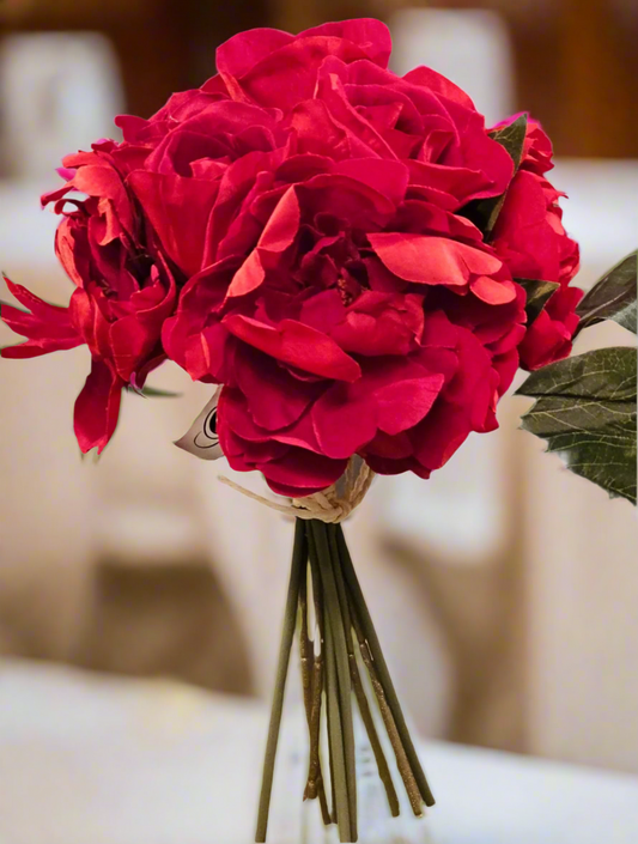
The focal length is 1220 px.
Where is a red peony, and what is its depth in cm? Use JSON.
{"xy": [539, 250], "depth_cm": 47.2}
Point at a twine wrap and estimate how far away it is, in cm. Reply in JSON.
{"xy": [324, 499], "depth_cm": 51.6}
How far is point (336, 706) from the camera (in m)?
0.537
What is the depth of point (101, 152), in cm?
48.3
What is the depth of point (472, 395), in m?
0.450
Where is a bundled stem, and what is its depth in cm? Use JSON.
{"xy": [336, 684], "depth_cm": 53.8}
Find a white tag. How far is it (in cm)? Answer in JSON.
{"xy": [204, 433], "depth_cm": 51.7}
